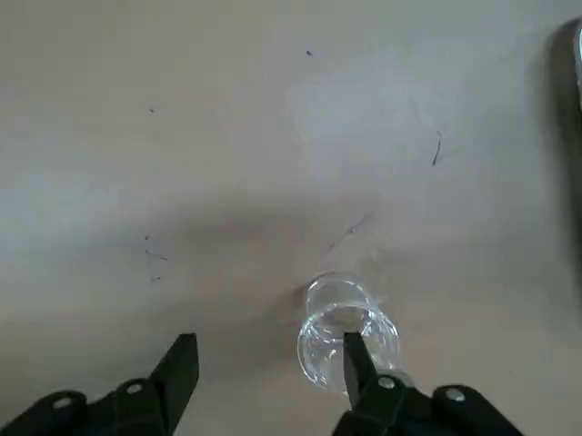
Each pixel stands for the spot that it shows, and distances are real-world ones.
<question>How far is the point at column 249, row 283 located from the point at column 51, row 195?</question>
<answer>0.142 m</answer>
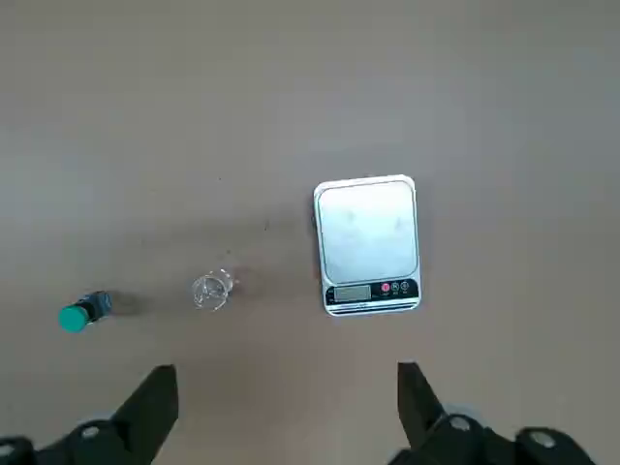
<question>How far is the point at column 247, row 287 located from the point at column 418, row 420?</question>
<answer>0.491 m</answer>
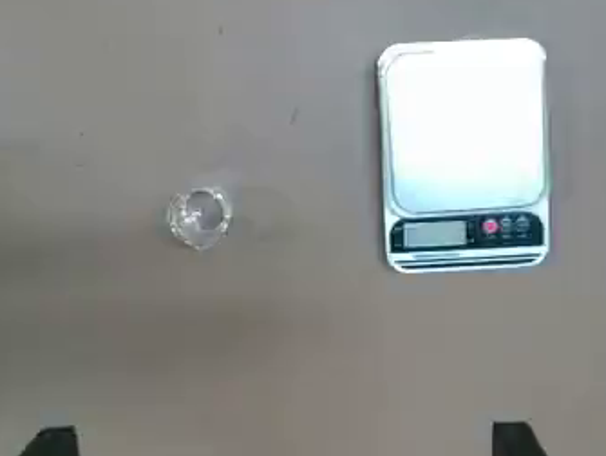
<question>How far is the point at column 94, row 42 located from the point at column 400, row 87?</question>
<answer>0.275 m</answer>
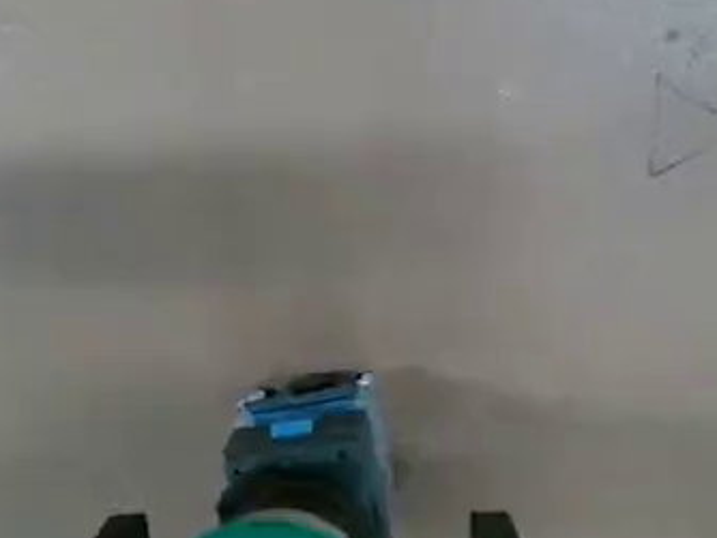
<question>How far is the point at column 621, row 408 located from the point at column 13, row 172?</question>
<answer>0.152 m</answer>
